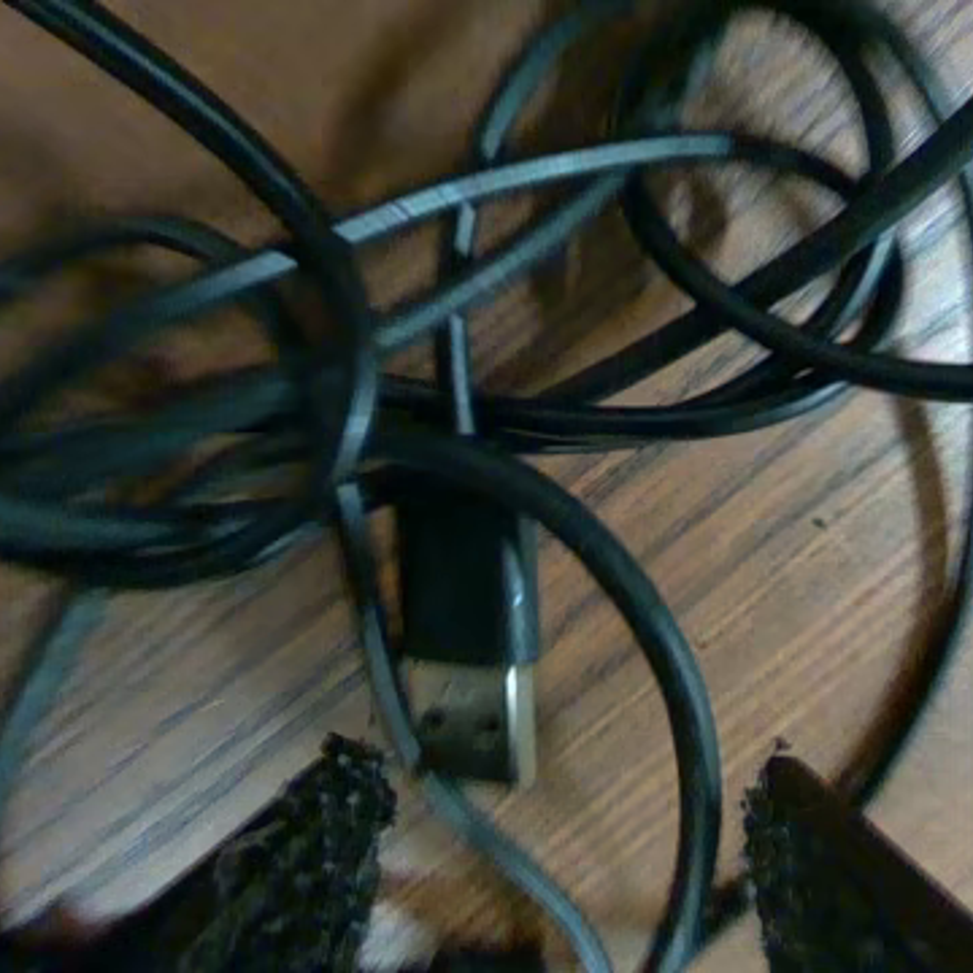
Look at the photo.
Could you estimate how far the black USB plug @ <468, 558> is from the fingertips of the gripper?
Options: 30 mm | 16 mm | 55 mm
30 mm

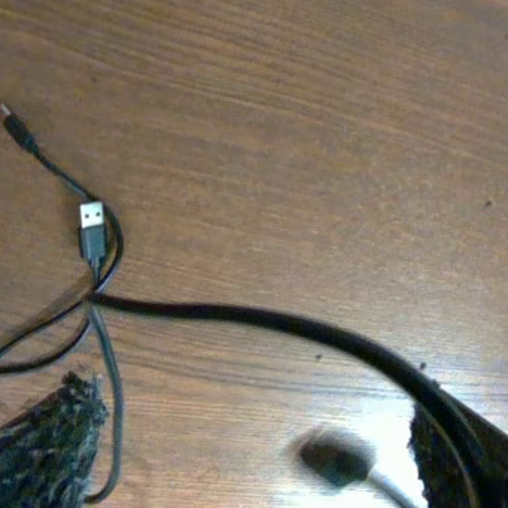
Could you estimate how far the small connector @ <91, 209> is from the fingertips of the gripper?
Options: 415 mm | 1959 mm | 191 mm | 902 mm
191 mm

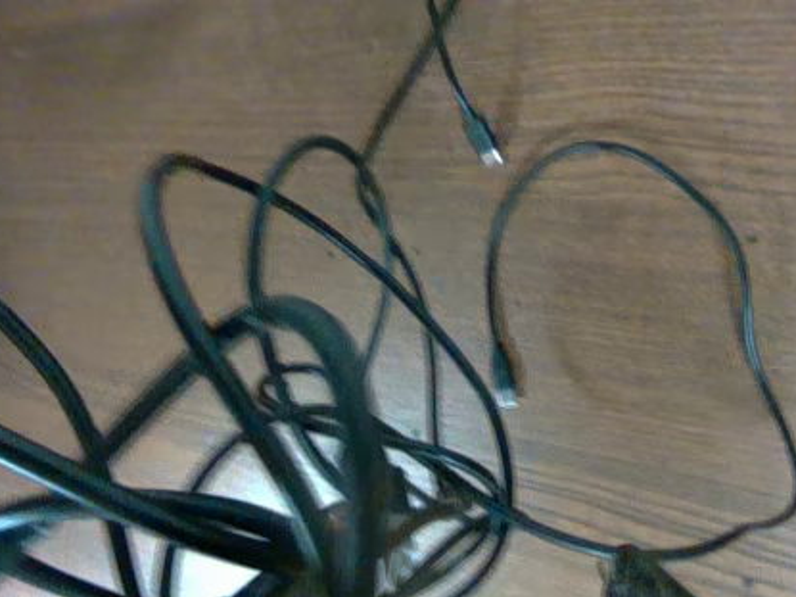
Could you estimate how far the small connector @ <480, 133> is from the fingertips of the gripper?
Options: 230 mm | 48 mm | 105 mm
230 mm

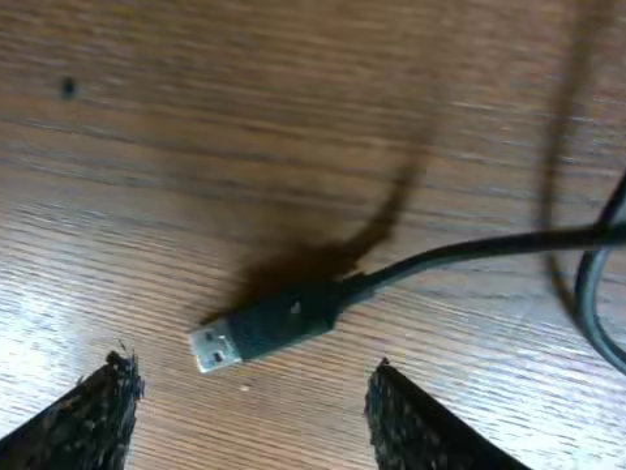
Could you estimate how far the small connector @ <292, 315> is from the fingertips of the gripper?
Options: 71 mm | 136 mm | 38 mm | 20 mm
20 mm

